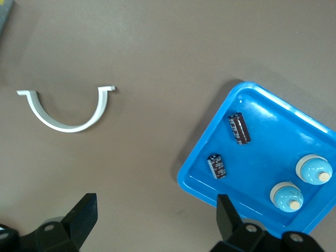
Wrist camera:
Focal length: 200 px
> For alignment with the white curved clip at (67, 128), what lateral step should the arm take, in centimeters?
Left by 20.9 cm
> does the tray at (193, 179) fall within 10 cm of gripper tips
No
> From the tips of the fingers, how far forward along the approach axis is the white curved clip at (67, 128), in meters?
0.274 m
